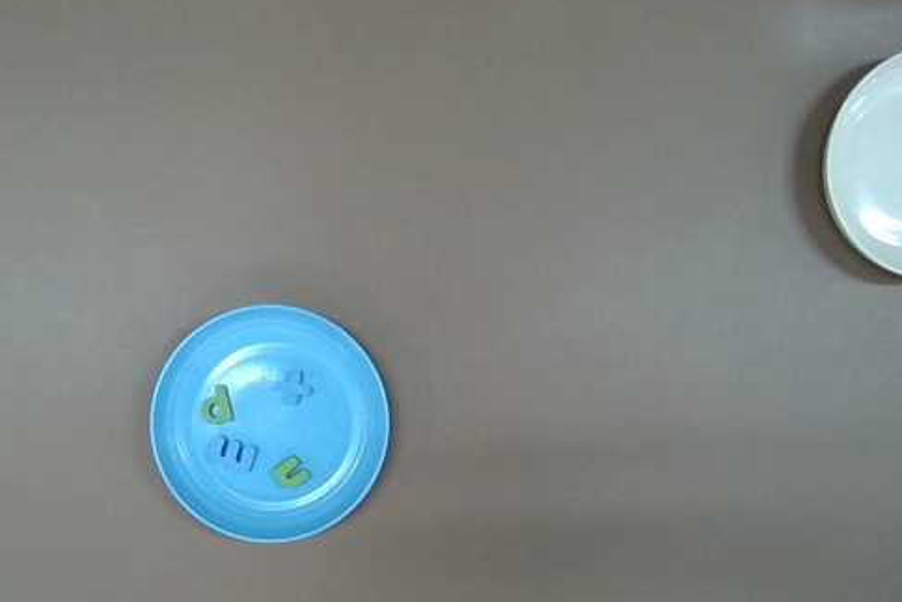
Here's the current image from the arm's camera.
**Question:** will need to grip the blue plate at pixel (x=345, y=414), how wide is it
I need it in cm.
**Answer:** 20.1

